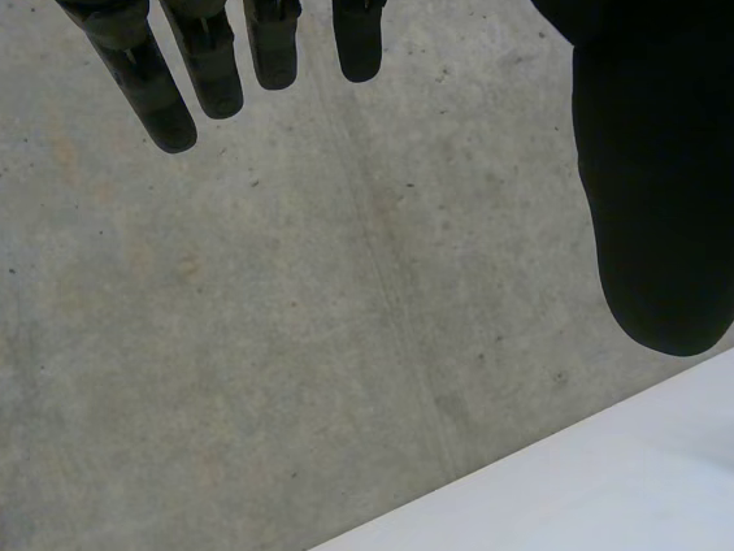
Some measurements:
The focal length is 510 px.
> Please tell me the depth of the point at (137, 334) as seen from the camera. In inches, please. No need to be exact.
25
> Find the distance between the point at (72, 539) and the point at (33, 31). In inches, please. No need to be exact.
25
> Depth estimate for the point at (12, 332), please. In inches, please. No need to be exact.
24
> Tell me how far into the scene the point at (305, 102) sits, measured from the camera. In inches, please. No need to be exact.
28
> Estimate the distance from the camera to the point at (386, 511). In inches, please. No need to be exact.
28
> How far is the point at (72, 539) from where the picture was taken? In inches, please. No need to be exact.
25
